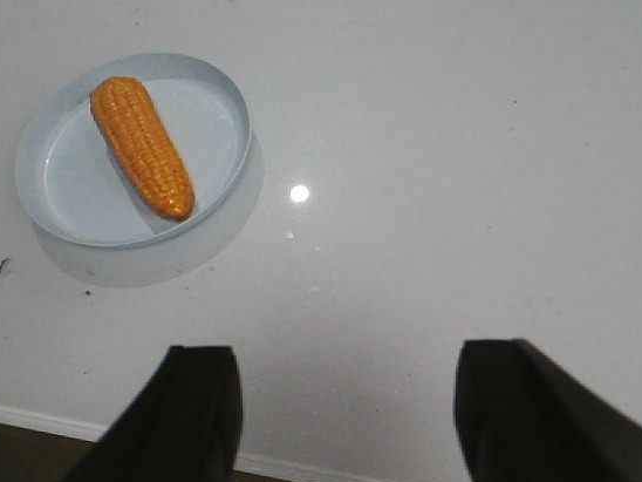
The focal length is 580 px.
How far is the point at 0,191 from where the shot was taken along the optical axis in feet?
1.527

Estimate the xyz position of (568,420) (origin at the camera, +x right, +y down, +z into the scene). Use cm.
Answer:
(3.7, 2.7, 8.7)

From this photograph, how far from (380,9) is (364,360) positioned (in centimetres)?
32.0

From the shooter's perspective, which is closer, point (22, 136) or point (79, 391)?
point (79, 391)

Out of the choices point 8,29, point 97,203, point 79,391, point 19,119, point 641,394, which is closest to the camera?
point 641,394

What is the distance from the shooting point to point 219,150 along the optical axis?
18.08 inches

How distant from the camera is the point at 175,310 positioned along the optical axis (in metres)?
0.401

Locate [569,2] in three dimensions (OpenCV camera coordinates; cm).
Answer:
(21.6, -20.6, 49.6)

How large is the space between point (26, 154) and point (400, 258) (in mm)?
303

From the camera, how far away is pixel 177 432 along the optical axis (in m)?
0.091

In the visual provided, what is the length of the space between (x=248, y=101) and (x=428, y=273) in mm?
213

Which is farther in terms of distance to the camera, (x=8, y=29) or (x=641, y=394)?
(x=8, y=29)

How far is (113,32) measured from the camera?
1.767 ft

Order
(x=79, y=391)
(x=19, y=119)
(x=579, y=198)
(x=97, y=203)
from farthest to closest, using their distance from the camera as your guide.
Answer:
(x=19, y=119)
(x=97, y=203)
(x=579, y=198)
(x=79, y=391)

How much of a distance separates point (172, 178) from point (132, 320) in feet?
0.334

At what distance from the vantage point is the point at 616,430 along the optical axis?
0.271 feet

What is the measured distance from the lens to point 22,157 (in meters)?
0.457

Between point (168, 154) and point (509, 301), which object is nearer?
point (509, 301)

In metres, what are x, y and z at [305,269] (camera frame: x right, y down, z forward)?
(-0.011, 0.020, 0.404)

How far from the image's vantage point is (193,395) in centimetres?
9.9

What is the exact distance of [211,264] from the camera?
1.359ft

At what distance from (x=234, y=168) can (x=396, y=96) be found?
0.143 m

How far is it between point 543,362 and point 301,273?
30.5cm
